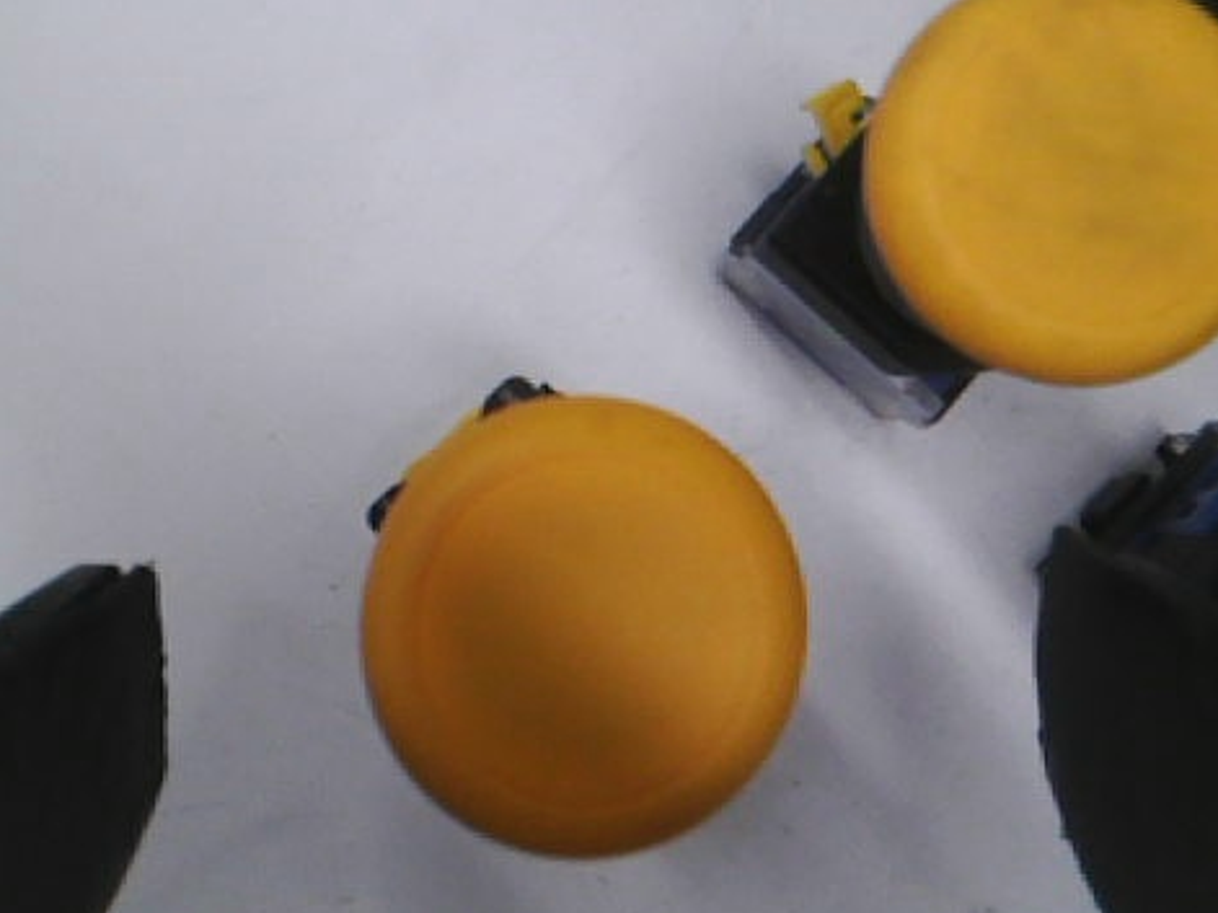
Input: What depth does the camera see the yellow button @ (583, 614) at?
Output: Approx. 10.7 centimeters
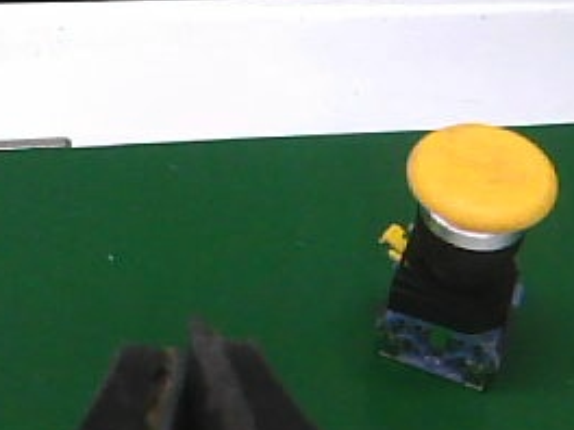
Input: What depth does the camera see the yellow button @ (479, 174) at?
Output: Approx. 28.7 centimeters
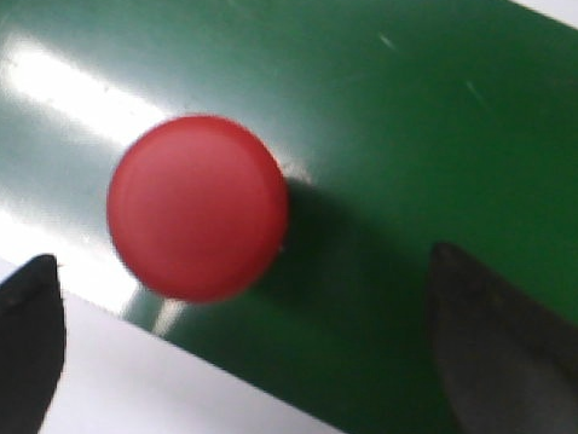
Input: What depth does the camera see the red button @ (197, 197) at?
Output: Approx. 10.4 centimeters
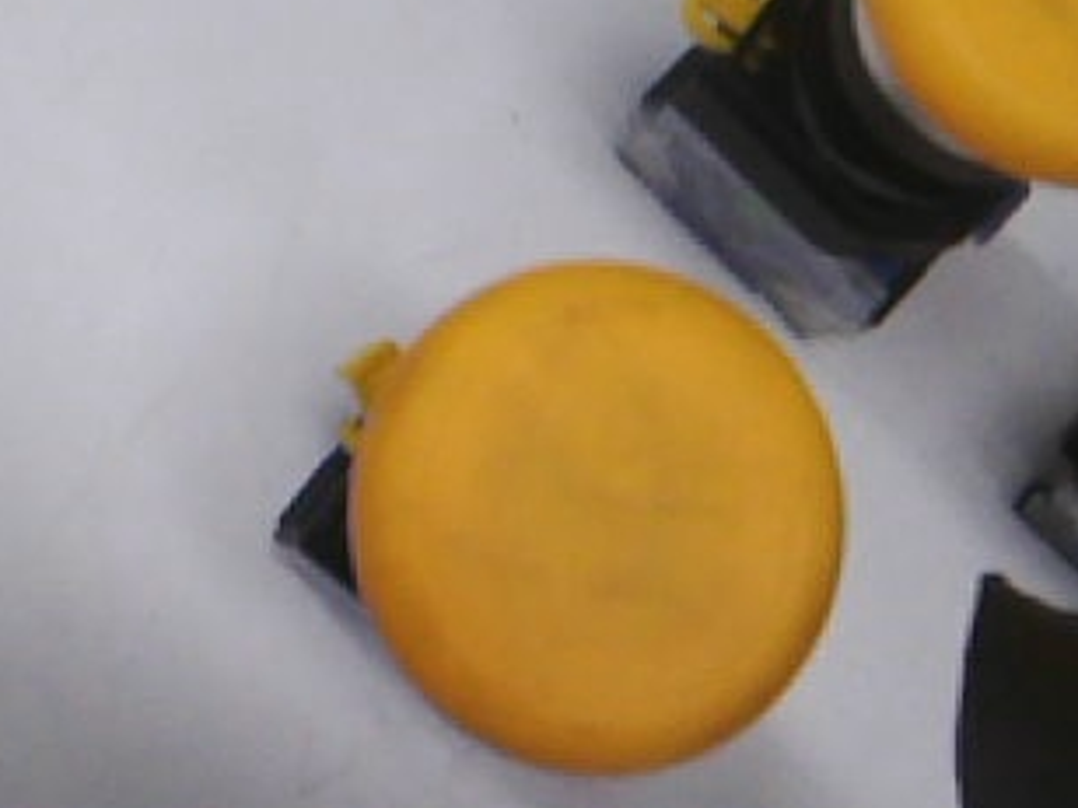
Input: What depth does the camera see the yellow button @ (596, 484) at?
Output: Approx. 13.0 centimeters
